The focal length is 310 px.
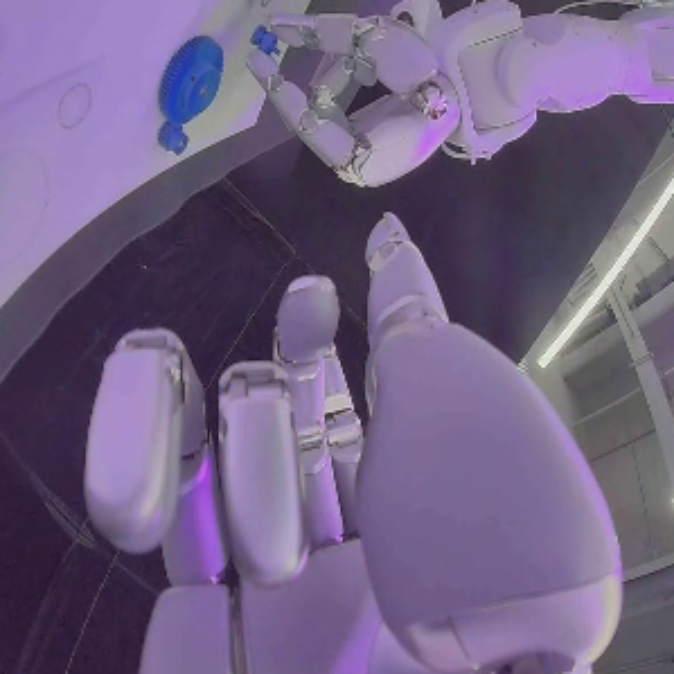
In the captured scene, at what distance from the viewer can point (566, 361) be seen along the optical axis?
236.5cm

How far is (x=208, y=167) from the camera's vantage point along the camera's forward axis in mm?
350

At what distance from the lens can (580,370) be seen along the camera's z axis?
233.4cm

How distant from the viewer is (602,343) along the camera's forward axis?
207.7 cm

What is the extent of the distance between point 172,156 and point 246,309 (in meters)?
0.662

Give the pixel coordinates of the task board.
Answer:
[3,199]

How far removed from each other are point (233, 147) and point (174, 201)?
0.335 feet

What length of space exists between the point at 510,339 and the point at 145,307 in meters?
1.261

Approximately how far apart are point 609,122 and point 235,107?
1164mm

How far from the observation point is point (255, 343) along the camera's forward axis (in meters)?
0.928

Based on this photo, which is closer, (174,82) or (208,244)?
(174,82)

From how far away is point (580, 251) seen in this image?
36.22 inches

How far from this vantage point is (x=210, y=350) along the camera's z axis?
32.09 inches

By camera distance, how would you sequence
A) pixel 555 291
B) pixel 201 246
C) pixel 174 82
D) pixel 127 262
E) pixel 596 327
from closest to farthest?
pixel 174 82 < pixel 127 262 < pixel 201 246 < pixel 555 291 < pixel 596 327

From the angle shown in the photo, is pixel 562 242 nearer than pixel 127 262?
No

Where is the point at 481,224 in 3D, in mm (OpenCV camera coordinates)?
(465, -305, 900)

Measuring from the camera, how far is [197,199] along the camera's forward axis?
0.812 meters

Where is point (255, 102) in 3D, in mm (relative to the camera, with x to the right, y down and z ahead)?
(-109, -232, 339)
